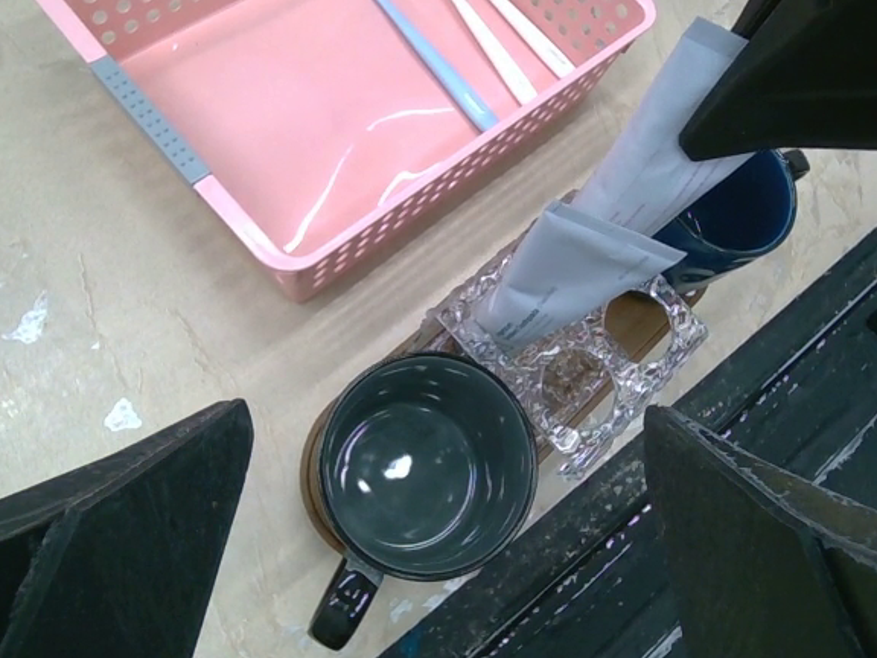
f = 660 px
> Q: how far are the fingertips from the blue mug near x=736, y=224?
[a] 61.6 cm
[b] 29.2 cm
[b] 29.2 cm
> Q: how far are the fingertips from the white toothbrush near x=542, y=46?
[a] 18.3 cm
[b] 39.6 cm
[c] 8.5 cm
[b] 39.6 cm
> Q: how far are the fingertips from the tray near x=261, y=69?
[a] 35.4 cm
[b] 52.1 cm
[a] 35.4 cm
